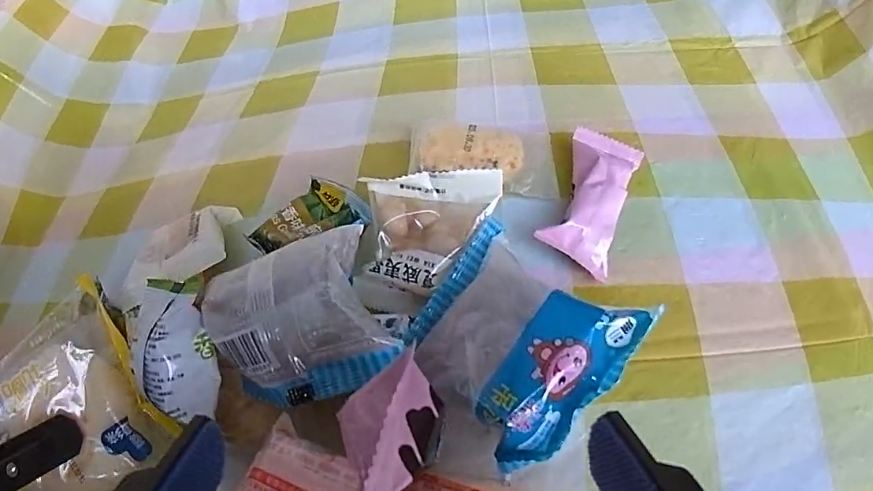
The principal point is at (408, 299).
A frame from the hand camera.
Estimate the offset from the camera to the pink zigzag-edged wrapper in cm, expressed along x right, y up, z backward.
(-0.4, -3.6, -11.2)

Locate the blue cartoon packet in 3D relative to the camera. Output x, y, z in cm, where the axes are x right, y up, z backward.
(4.7, -2.8, -14.6)

